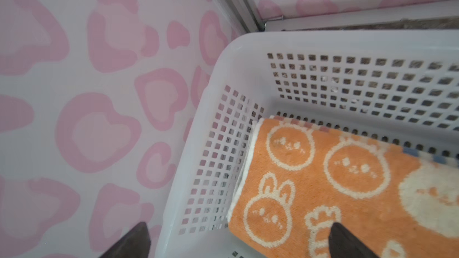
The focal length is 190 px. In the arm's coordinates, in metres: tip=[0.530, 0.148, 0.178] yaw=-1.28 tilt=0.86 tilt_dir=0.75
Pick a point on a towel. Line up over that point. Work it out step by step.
Towel: at (427, 213)
Spot straight below the gripper: (286, 208)
Offset right in the picture ≈ 0.108 m
Offset up in the picture ≈ 0.002 m
Picture right, in the arm's axes = (cos(yaw), sin(yaw)) = (cos(-1.28), sin(-1.28)) = (0.287, -0.958)
Picture up, in the arm's axes = (-sin(yaw), cos(yaw)) = (0.958, 0.287)
Move = offset right · picture right + offset up · picture up = 0.108 · (0.287, -0.958) + 0.002 · (0.958, 0.287) = (0.033, -0.103) m
Target = tip + move = (0.530, 0.148) + (0.033, -0.103) = (0.563, 0.045) m
Distance to move = √(0.033² + (-0.103)²) = 0.108 m
Already lined up (within 0.02 m)? 0.108 ≥ 0.02, so no
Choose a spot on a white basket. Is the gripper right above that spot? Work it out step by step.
White basket: at (412, 88)
Spot straight below the gripper: (286, 208)
Offset right in the picture ≈ 0.115 m
Offset up in the picture ≈ 0.092 m
Picture right, in the arm's axes = (cos(yaw), sin(yaw)) = (cos(-1.28), sin(-1.28)) = (0.287, -0.958)
Picture up, in the arm's axes = (-sin(yaw), cos(yaw)) = (0.958, 0.287)
Move = offset right · picture right + offset up · picture up = 0.115 · (0.287, -0.958) + 0.092 · (0.958, 0.287) = (0.121, -0.084) m
Target = tip + move = (0.530, 0.148) + (0.121, -0.084) = (0.651, 0.064) m
Distance to move = √(0.121² + (-0.084)²) = 0.147 m
Lined up (within 0.02 m)? 0.147 ≥ 0.02, so no
